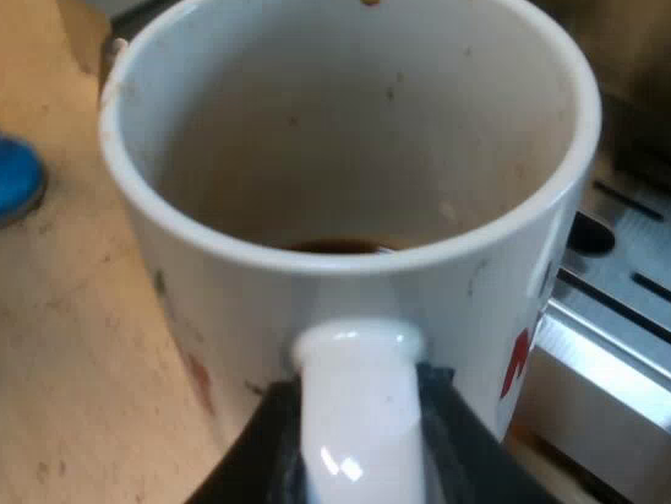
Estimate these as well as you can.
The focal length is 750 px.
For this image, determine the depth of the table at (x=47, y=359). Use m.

0.313 m

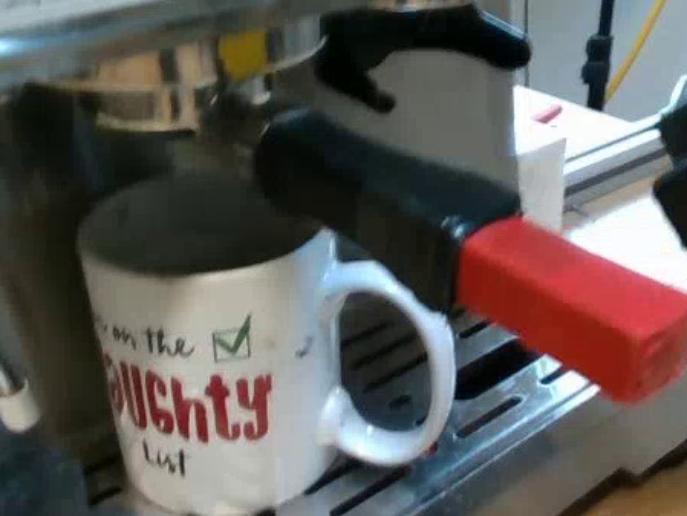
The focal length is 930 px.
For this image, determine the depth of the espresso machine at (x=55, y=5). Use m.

0.186 m

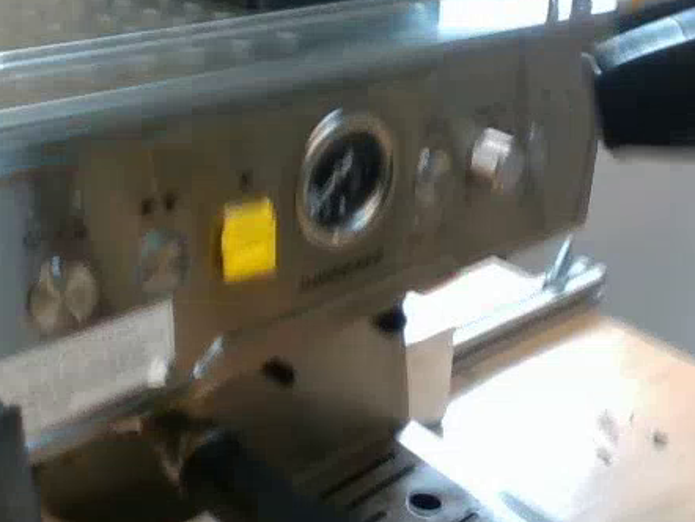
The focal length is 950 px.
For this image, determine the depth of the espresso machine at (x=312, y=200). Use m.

0.310 m

